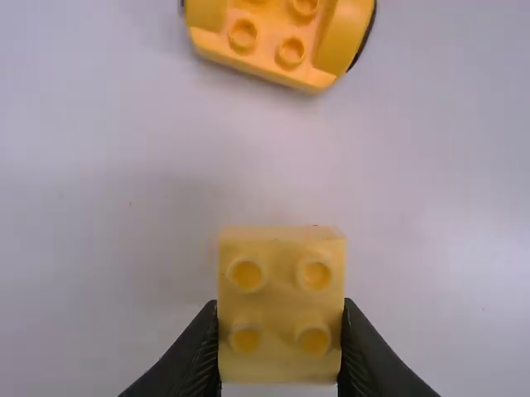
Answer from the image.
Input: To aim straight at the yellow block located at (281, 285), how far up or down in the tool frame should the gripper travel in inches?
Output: up: 0.8
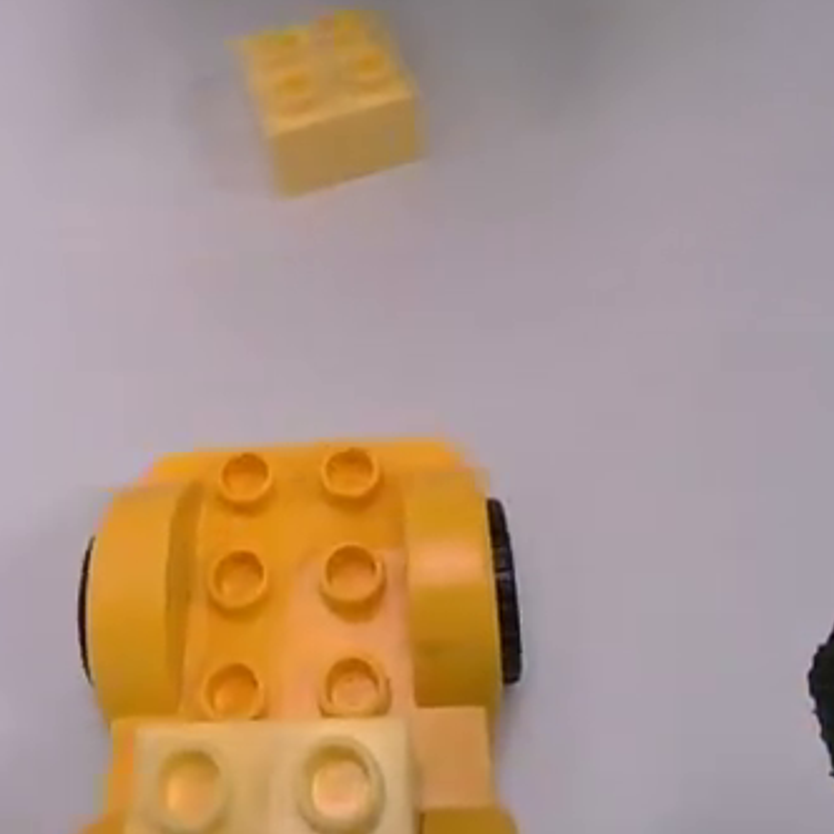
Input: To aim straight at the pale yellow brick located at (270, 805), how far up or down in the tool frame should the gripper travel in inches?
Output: down: 1.0
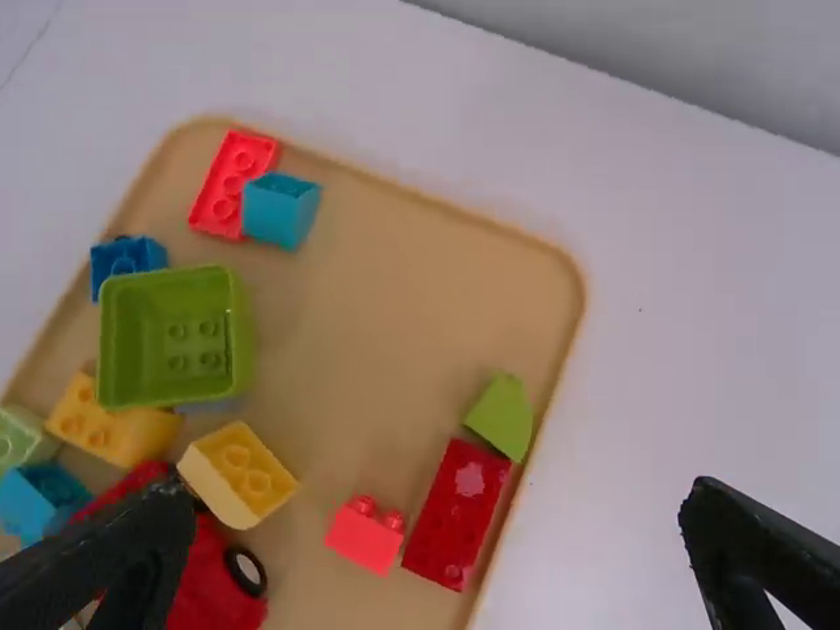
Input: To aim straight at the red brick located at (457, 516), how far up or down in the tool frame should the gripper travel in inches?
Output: down: 4.6
